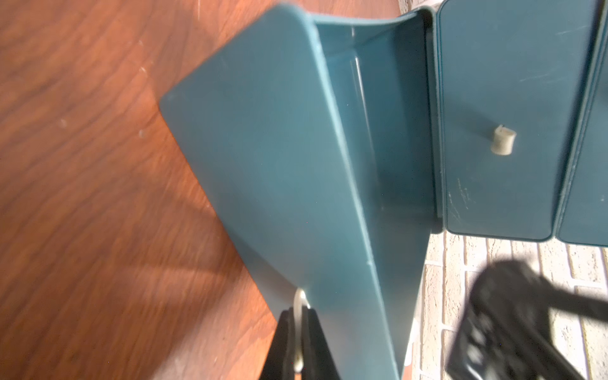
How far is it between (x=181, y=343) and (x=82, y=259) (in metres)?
0.046

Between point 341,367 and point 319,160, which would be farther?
point 341,367

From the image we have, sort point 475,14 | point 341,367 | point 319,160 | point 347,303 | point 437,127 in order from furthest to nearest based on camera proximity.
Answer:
point 437,127 → point 475,14 → point 341,367 → point 347,303 → point 319,160

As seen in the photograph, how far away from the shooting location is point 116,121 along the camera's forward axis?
0.225ft

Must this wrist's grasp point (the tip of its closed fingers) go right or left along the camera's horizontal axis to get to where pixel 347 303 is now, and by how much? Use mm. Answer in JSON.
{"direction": "right", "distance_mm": 18}

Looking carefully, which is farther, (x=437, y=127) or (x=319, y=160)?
(x=437, y=127)

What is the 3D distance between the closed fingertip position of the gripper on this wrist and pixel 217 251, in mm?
45

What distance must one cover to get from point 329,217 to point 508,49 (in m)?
0.171

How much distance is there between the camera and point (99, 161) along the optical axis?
6.5cm

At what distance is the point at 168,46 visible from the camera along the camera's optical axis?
0.081 metres

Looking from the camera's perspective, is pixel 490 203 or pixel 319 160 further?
pixel 490 203

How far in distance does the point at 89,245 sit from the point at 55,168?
0.86 inches

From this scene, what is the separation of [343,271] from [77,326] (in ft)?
0.266

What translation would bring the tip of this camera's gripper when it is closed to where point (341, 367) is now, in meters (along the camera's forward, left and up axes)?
(0.013, -0.021, -0.034)

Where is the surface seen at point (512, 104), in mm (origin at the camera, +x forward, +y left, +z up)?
(148, -148, 57)

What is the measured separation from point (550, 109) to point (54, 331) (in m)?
0.261

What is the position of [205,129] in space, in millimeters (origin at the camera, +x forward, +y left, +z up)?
(71, 32, 19)

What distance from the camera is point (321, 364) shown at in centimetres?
6.4

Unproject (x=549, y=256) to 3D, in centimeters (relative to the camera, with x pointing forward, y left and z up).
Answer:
(48.0, -56.3, -13.8)

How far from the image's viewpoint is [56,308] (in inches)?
2.28

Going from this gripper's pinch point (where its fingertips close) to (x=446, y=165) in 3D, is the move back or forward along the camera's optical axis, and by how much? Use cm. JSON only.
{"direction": "forward", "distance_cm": 9.4}

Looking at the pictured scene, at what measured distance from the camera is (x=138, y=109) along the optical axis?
0.241 ft

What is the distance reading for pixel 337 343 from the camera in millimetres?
100

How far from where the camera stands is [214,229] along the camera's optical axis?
0.095 metres

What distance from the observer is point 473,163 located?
178 mm

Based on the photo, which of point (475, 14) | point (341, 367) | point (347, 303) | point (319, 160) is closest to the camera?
point (319, 160)

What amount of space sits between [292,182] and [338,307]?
0.054 m
